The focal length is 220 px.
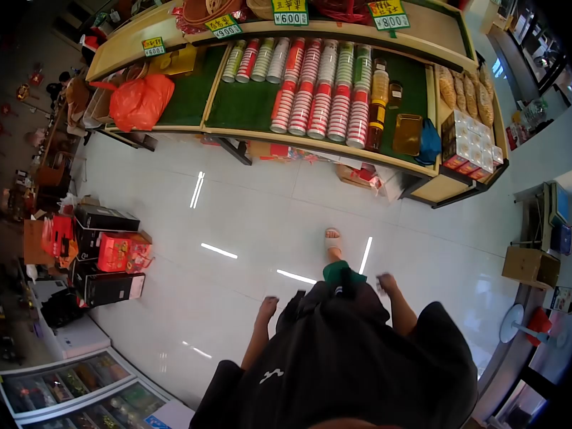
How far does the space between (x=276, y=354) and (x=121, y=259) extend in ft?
6.077

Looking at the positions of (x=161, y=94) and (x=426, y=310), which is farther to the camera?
(x=161, y=94)

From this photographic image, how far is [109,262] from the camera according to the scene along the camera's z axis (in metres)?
1.397

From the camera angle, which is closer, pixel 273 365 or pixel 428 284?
pixel 273 365

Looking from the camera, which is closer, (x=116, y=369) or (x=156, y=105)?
(x=156, y=105)

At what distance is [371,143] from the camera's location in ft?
2.821

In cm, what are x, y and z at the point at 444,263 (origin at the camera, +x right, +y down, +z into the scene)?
(121.6, 36.9, 132.2)

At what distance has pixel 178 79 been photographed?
1.122 metres

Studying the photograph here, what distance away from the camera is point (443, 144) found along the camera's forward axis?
0.787 meters

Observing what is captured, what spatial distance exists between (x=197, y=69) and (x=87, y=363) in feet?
10.566

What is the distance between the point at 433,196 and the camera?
125.5cm

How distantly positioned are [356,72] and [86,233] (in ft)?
7.233

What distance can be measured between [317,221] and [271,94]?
1079 millimetres

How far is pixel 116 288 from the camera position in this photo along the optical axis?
1.429 meters

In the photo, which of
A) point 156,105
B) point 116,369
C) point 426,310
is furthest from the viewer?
point 116,369

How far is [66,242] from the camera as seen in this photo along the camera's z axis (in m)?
1.087

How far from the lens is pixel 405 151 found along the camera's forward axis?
2.697 feet

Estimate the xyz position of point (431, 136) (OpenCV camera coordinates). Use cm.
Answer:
(65.2, -33.9, 77.8)

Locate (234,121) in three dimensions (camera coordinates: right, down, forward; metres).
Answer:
(-0.254, -0.474, 1.030)

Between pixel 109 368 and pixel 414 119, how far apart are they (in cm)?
341.3

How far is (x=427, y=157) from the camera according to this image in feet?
2.604

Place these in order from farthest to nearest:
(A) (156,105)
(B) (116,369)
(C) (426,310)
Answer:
(B) (116,369)
(A) (156,105)
(C) (426,310)

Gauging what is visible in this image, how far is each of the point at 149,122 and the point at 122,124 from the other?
27.9cm
